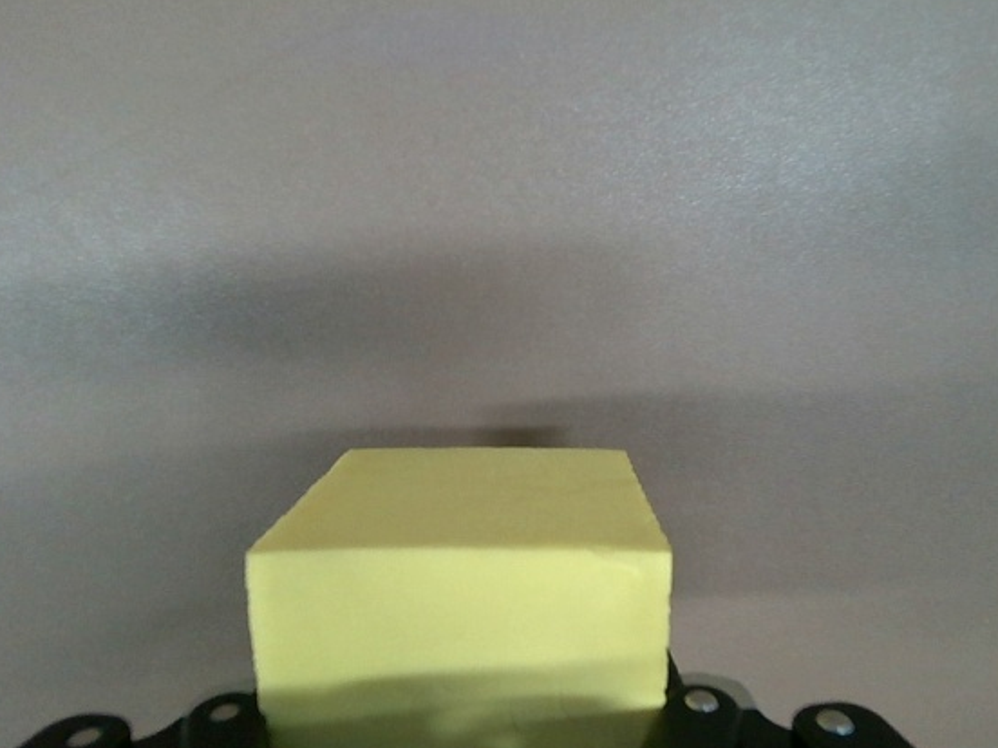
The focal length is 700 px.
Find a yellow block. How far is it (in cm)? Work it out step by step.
Pixel: (460, 606)
Endpoints: (250, 626), (668, 626)
Size in pixels = 668 - 250 = 418 px
True size: about 6.2 cm
Distance from the camera = focal length * true size / size in pixels = 700 * 6.2 / 418 = 10.4 cm
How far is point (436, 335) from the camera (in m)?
0.195
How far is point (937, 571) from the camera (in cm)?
20.6
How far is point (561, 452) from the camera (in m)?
0.159
